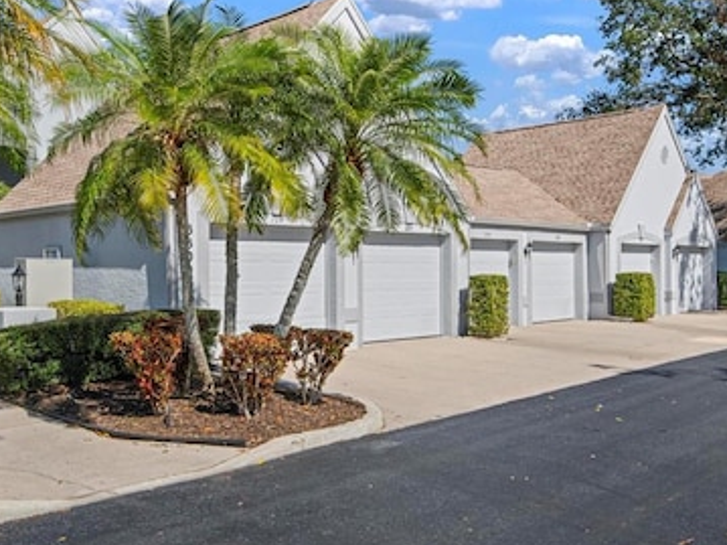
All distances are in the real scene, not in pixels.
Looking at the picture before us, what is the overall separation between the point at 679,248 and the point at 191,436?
79.5 feet

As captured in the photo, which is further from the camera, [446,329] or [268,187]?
[446,329]

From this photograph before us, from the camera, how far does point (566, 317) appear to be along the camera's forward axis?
24529 millimetres

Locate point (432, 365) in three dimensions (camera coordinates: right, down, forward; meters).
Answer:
(1.21, 1.67, 14.76)

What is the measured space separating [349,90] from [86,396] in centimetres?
532

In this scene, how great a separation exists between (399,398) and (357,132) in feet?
12.4

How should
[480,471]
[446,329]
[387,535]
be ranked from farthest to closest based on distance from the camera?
[446,329] → [480,471] → [387,535]

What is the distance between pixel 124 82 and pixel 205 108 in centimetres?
94

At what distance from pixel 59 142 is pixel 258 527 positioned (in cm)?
606

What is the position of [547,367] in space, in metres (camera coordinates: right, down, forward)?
(3.30, 1.72, 15.05)

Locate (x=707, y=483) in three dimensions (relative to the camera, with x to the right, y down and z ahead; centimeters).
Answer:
(305, 188, 758)

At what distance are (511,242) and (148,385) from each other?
14765 millimetres

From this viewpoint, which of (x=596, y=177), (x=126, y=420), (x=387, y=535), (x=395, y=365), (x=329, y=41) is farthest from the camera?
(x=596, y=177)

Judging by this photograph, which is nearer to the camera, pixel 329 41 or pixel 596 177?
pixel 329 41

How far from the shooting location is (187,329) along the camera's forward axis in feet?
32.6

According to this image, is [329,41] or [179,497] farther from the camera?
[329,41]

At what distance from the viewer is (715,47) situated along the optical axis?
30443mm

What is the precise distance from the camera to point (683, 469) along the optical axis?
8.03 meters

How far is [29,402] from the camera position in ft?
33.3

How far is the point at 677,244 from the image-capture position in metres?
28.6

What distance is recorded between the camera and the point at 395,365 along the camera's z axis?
14.6m

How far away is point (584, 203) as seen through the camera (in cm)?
2629

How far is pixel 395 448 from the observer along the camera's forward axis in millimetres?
8643
